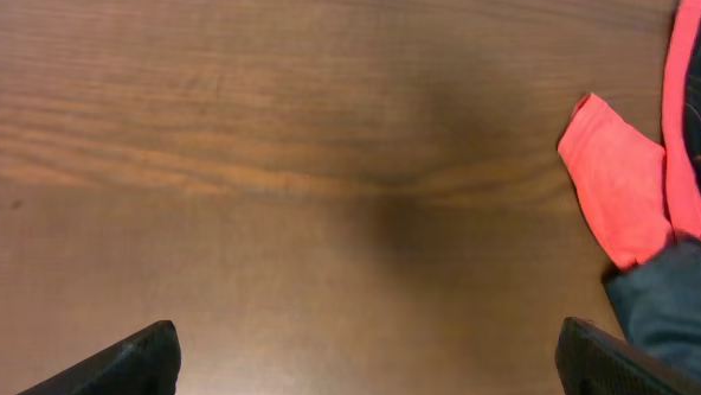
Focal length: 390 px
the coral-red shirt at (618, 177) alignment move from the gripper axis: Right 21.0 centimeters and down 3.6 centimeters
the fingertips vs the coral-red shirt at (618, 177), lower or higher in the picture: Lower
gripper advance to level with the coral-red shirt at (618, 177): 23.1 centimeters
